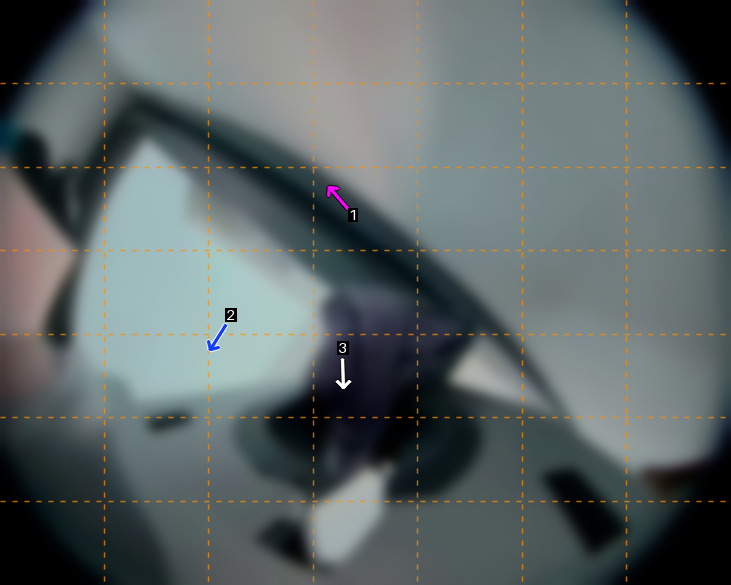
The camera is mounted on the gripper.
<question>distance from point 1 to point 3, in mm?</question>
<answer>127 millimeters.</answer>
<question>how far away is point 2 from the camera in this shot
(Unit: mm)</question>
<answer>290 millimeters.</answer>
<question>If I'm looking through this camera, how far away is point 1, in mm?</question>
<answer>116 millimeters.</answer>
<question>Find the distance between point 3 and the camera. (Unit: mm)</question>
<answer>64 millimeters.</answer>
